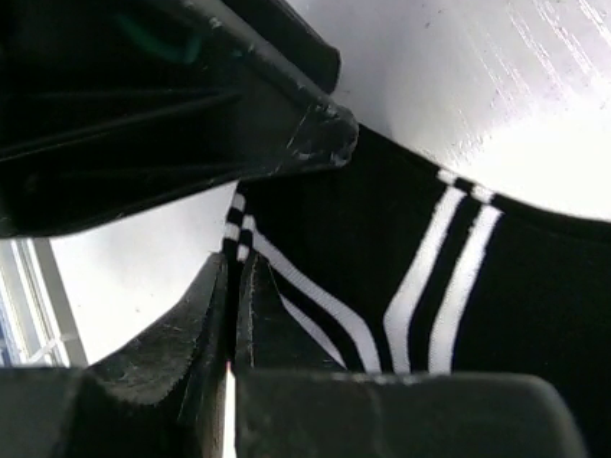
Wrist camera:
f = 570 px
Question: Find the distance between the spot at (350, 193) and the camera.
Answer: 15.5 cm

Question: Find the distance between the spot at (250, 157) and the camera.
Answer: 12.8 cm

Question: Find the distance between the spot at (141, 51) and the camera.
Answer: 10.1 cm

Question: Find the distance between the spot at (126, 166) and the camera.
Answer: 12.0 cm

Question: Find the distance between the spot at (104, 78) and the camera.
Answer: 10.3 cm

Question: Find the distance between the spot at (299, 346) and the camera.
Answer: 8.6 cm

